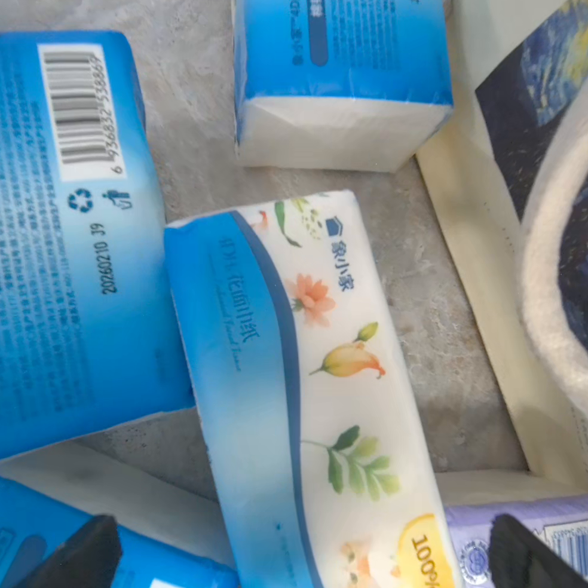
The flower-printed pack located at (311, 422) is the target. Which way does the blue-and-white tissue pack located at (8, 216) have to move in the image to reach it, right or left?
right

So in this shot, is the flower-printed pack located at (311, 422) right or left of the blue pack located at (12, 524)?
right

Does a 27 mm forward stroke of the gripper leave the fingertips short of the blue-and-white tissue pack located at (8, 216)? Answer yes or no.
yes

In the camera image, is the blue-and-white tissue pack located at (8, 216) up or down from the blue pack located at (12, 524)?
up

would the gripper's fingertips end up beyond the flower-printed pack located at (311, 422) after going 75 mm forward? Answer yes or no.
yes

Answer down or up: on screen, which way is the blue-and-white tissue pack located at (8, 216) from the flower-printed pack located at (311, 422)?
up

